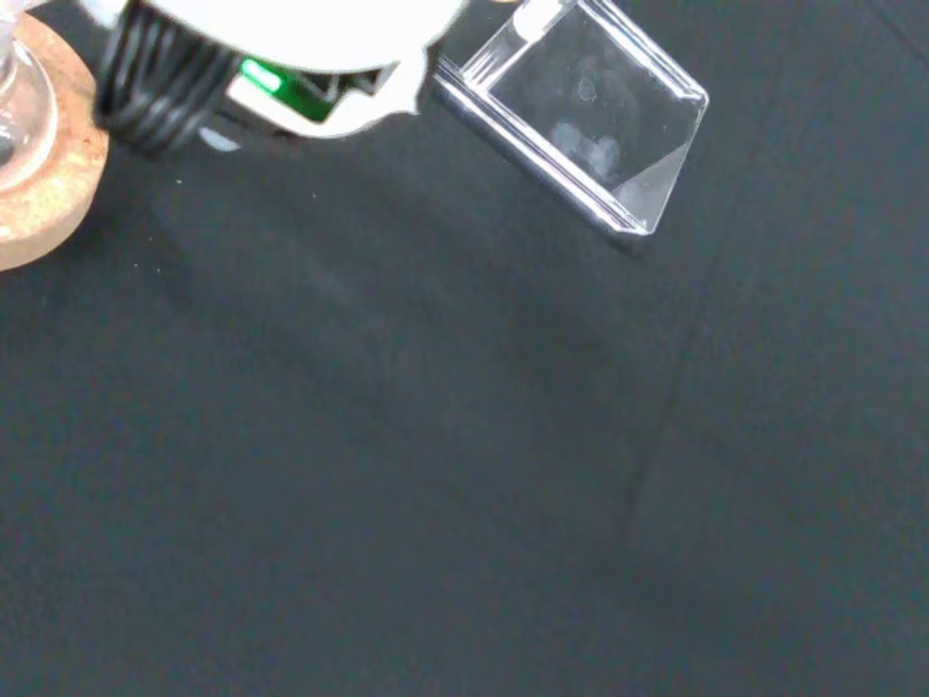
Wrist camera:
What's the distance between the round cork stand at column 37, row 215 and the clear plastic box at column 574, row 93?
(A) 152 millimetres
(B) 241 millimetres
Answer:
B
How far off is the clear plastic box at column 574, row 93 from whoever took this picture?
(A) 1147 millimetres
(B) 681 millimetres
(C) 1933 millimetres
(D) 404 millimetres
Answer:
D
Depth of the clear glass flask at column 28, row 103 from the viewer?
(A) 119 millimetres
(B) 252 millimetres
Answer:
B
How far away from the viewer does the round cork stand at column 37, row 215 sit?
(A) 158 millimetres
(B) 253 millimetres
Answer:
B
